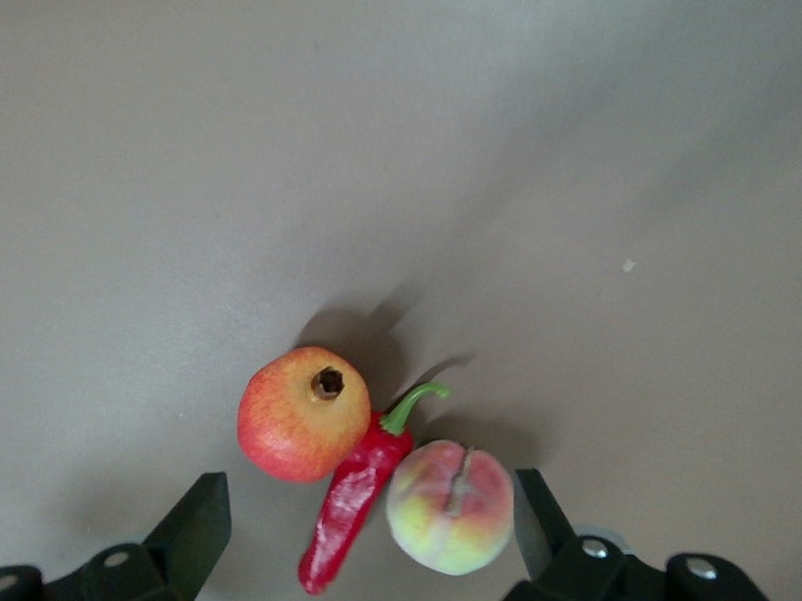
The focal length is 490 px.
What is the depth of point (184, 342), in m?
0.328
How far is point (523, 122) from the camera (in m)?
0.264
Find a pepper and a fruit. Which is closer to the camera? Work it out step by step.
Pepper: pixel (360, 478), depth: about 31.4 cm
Fruit: pixel (305, 406), depth: about 25.7 cm
Comparison: 25.7 < 31.4
Closer to the camera: fruit
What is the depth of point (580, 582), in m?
0.093
